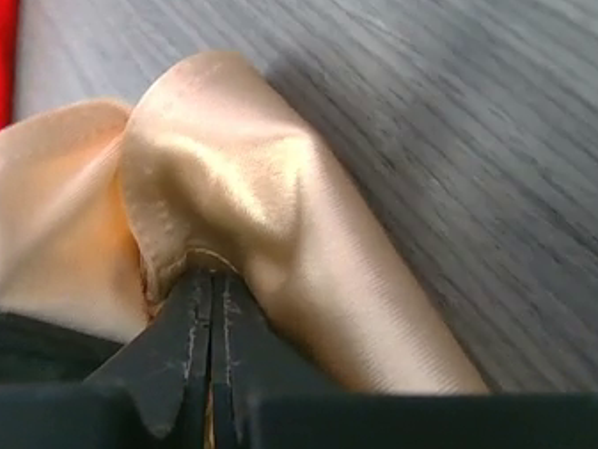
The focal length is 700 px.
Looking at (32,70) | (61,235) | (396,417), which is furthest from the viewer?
(32,70)

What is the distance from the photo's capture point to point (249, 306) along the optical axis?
120 millimetres

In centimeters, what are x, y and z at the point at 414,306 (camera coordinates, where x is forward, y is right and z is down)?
(10.3, 1.6, 1.2)

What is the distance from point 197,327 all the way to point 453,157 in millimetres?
46

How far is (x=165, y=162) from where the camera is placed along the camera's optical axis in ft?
0.40

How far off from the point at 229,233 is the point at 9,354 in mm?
41

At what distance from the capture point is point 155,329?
0.347 feet

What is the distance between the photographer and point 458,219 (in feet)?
0.34

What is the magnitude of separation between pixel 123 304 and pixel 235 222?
26 mm

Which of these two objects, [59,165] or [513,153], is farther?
[59,165]

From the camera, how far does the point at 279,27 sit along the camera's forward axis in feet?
0.44

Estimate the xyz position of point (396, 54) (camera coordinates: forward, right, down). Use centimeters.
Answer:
(10.9, 1.5, -2.6)

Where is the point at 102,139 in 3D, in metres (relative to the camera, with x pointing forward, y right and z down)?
(0.130, -0.038, -0.016)

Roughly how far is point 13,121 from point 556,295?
304 millimetres

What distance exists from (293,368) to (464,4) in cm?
5.5

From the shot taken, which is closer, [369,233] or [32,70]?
[369,233]

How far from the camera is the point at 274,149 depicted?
11.2 centimetres

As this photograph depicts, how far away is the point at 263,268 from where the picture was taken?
4.56 inches

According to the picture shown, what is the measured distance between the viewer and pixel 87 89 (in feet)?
0.77

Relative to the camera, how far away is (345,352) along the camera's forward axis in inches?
4.09

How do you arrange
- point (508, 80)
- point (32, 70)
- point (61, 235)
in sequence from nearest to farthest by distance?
point (508, 80)
point (61, 235)
point (32, 70)

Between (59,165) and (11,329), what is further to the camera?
(59,165)
